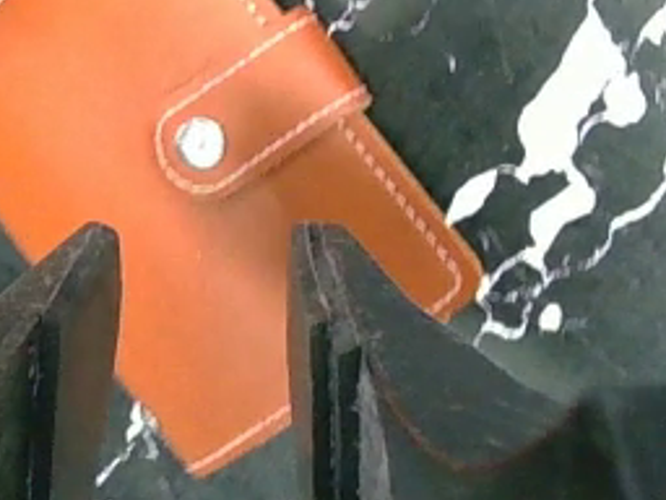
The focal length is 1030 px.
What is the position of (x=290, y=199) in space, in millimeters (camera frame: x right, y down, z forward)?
(-8, -10, 189)

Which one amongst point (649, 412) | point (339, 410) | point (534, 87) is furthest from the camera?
point (534, 87)

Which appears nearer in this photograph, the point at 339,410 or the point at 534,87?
the point at 339,410

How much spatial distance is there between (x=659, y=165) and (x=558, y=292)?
3.0 centimetres

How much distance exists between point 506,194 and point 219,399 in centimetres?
6.9

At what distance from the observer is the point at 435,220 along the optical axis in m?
0.185

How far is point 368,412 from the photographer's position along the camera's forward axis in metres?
0.085

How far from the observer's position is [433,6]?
18.6cm

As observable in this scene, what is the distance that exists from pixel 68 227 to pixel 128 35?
42 mm

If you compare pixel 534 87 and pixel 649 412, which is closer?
pixel 649 412

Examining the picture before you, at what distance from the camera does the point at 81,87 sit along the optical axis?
0.194 m

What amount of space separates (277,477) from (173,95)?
89 millimetres

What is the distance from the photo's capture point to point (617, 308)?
194mm

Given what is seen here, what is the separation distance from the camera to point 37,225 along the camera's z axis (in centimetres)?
20.7

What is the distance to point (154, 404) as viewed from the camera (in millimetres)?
212

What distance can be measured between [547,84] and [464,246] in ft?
0.107

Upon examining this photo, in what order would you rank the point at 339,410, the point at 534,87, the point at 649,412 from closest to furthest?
1. the point at 649,412
2. the point at 339,410
3. the point at 534,87

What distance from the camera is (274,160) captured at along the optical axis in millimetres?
186

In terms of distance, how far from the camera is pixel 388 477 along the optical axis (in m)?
0.074

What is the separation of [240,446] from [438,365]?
12.3 centimetres

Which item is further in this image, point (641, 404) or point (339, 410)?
point (339, 410)

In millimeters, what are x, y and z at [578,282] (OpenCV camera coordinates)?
(45, 6, 195)

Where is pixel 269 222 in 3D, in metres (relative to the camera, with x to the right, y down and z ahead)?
(-0.012, -0.005, 0.191)
